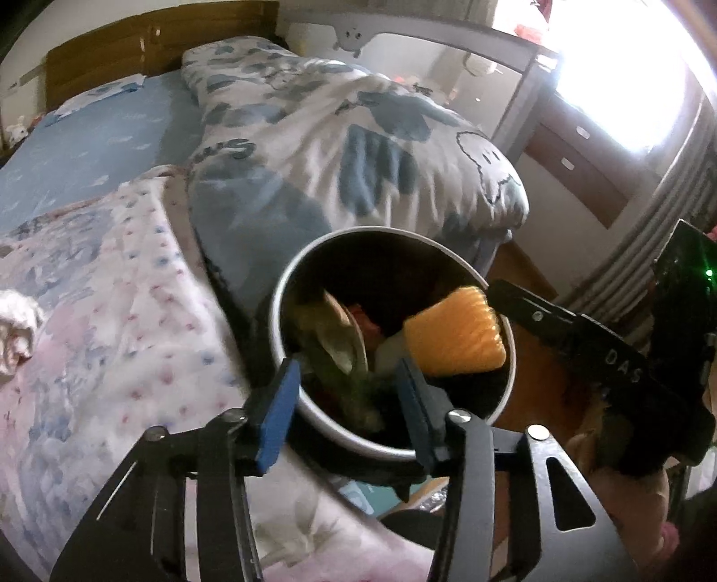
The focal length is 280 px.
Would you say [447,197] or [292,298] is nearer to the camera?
[292,298]

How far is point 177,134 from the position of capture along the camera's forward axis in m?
0.539

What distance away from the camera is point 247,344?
20.2 cm

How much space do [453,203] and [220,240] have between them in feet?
0.952

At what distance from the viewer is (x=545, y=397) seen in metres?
0.942

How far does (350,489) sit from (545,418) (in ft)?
3.505

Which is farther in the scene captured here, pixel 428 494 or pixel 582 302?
pixel 582 302

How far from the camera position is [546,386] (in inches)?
38.31

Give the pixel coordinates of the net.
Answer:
(453,331)

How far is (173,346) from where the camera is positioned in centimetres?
16.2

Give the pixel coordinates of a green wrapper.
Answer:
[332, 348]

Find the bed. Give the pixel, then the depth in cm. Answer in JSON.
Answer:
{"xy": [111, 277], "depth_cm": 18.1}

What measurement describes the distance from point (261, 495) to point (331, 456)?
5.3 centimetres

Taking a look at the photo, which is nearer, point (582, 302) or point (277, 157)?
point (277, 157)

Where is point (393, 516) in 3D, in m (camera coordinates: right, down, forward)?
(0.062, 0.288, 0.269)

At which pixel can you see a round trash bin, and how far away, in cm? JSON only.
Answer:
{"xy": [285, 300], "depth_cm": 19.9}

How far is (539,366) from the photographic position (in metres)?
1.029

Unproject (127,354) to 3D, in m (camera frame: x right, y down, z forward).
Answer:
(-0.155, 0.043, 0.149)

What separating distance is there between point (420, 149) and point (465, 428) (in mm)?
366

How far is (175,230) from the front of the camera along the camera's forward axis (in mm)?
260

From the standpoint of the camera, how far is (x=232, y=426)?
6.9 cm
